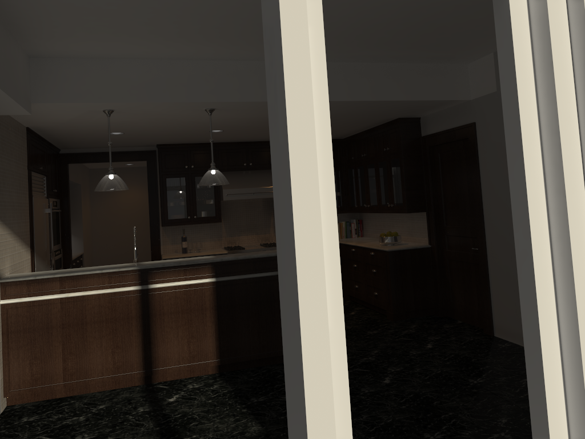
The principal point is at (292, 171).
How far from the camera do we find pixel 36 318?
4.37 metres

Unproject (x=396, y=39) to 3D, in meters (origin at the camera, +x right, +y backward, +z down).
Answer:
(0.95, -4.61, -1.21)

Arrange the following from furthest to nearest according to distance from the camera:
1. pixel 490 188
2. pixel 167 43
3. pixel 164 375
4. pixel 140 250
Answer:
pixel 140 250 > pixel 490 188 > pixel 164 375 > pixel 167 43

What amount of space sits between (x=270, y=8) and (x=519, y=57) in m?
0.70

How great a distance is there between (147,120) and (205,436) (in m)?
3.35

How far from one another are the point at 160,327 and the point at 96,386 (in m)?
0.74

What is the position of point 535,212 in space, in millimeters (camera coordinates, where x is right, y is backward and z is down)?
(647, -1342, 109)

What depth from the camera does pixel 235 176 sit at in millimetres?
7871

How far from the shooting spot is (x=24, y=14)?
349 cm

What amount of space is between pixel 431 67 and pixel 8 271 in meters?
4.68

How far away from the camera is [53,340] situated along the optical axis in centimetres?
440

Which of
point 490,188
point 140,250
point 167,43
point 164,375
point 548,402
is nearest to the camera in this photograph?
point 548,402

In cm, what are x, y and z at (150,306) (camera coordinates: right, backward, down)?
(-130, -464, 124)

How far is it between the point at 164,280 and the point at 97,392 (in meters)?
1.13

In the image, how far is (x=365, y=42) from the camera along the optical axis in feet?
15.2

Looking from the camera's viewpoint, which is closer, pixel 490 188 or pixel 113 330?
pixel 113 330

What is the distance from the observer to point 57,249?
697 centimetres

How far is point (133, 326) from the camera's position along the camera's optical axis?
459 centimetres

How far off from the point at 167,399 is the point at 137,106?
2.64 metres

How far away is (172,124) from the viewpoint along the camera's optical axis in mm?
6011

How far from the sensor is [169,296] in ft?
15.4

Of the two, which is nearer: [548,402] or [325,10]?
[548,402]

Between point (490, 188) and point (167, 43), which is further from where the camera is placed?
point (490, 188)
